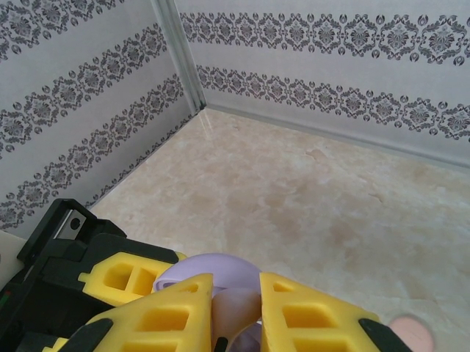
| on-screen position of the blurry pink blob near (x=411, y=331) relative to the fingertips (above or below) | Below |
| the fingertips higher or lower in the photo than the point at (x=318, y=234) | Lower |
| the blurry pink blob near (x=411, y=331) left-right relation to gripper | Right |
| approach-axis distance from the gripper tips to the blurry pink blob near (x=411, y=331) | 0.158m |
